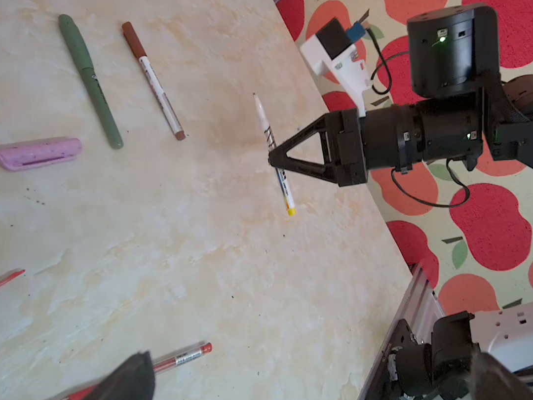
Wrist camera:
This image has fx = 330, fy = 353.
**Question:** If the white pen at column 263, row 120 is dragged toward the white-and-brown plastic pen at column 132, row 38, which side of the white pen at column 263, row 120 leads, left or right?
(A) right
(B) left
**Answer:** (B)

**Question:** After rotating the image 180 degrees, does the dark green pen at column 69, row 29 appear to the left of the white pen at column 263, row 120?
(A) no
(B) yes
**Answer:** (A)

